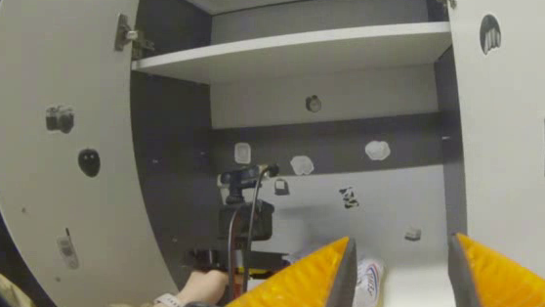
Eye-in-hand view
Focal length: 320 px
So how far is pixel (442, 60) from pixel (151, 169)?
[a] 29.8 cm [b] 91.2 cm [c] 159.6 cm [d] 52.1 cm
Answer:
[d] 52.1 cm
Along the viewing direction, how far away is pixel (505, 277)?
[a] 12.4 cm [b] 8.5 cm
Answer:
[b] 8.5 cm
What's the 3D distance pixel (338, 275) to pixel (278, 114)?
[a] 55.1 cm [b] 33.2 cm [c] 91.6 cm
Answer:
[a] 55.1 cm
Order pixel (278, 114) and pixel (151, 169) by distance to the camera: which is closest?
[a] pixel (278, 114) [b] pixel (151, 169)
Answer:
[b] pixel (151, 169)
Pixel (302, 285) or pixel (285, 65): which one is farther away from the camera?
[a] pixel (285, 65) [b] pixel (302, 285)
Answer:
[a] pixel (285, 65)
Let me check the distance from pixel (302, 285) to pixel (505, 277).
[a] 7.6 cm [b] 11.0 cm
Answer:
[a] 7.6 cm
